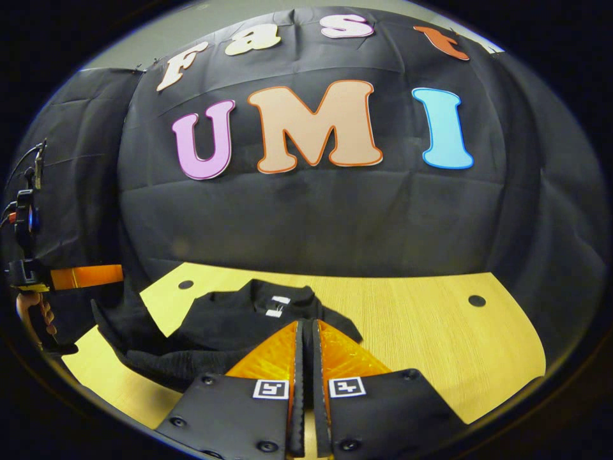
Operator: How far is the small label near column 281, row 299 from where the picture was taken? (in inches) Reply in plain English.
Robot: The estimated depth of the small label near column 281, row 299 from the camera is 16.8 inches.
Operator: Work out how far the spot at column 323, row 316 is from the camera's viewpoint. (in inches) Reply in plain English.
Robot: The spot at column 323, row 316 lies at roughly 14.5 inches from the camera.
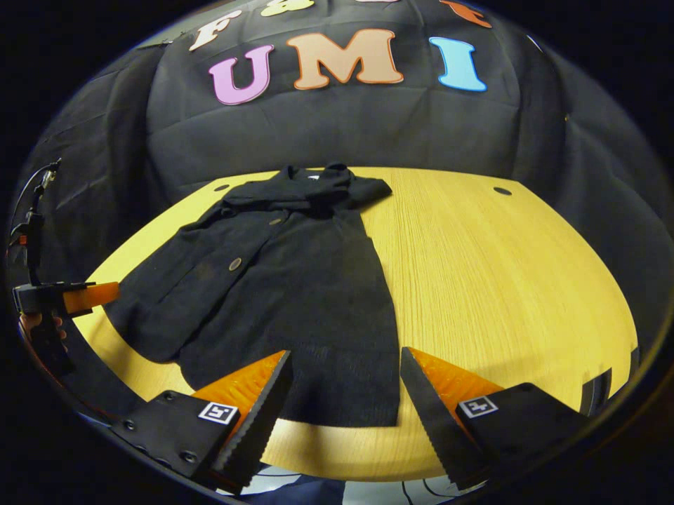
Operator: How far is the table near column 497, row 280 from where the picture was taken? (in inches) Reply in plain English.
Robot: The estimated depth of the table near column 497, row 280 from the camera is 8.5 inches.
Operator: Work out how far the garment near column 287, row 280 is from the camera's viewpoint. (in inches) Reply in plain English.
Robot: The garment near column 287, row 280 lies at roughly 9.4 inches from the camera.
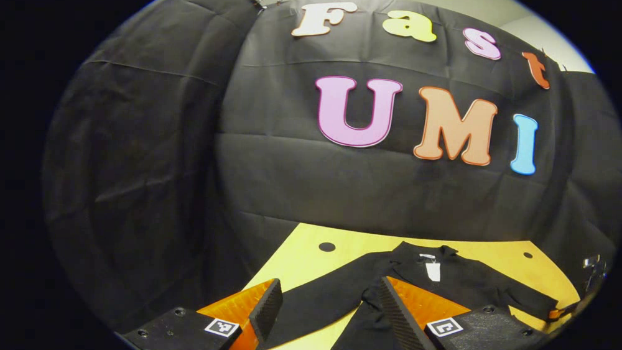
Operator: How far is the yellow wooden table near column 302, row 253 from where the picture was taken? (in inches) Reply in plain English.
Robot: The estimated depth of the yellow wooden table near column 302, row 253 from the camera is 19.9 inches.
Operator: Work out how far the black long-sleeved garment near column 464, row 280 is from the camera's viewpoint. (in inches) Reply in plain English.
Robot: The black long-sleeved garment near column 464, row 280 lies at roughly 12.4 inches from the camera.
